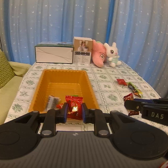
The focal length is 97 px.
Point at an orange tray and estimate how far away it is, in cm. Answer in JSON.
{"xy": [65, 77], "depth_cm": 47.8}
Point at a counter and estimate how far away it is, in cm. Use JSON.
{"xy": [110, 77], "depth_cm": 57.2}
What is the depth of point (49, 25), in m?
0.852
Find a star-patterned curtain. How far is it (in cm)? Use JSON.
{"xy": [58, 22], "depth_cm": 84.3}
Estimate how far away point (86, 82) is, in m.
0.420
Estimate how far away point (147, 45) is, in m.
0.763
